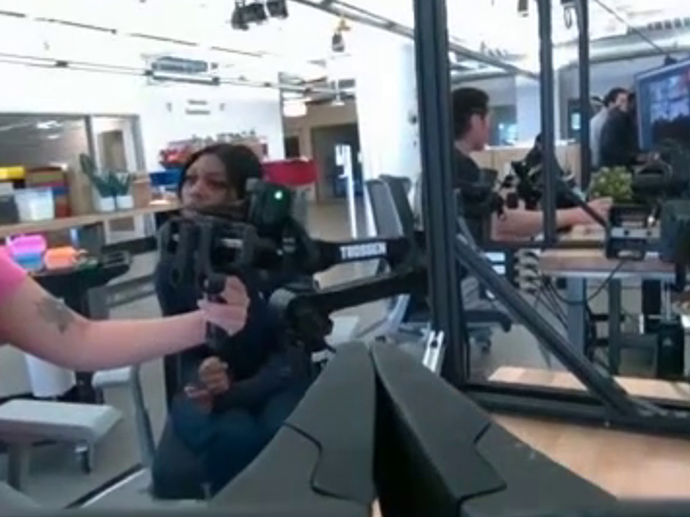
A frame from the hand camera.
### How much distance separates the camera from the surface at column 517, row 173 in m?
About 2.86 metres.

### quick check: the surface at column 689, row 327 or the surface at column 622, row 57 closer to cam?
The surface at column 689, row 327, by the look of it.

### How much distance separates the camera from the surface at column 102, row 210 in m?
The depth is 3.11 metres.

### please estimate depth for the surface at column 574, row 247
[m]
Looks like 2.05 metres.

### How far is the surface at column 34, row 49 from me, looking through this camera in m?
Maybe 4.39 metres.

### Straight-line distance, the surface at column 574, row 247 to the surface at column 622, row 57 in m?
roughly 3.44 metres

